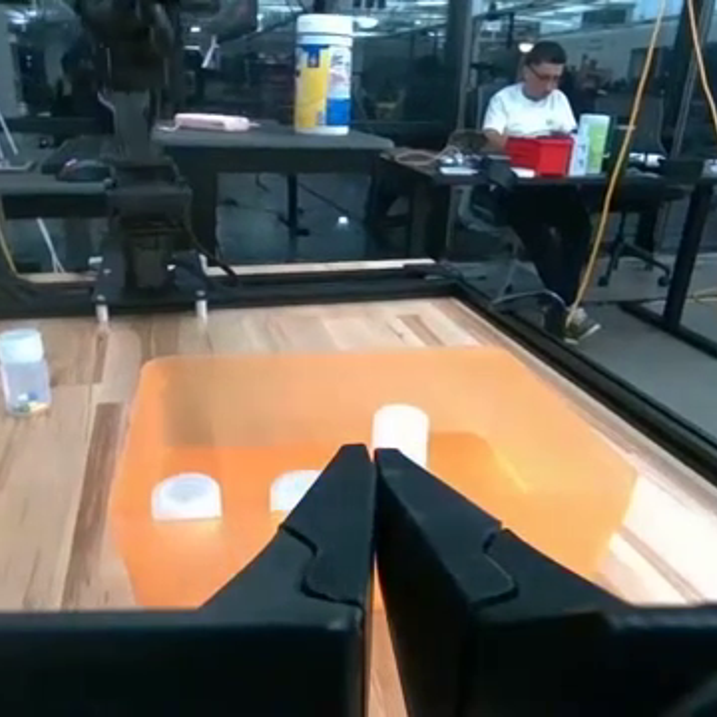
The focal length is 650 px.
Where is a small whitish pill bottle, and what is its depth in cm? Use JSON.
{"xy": [20, 349], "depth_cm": 48.9}
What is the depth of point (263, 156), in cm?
127.2
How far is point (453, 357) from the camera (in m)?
0.46
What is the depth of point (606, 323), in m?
3.35
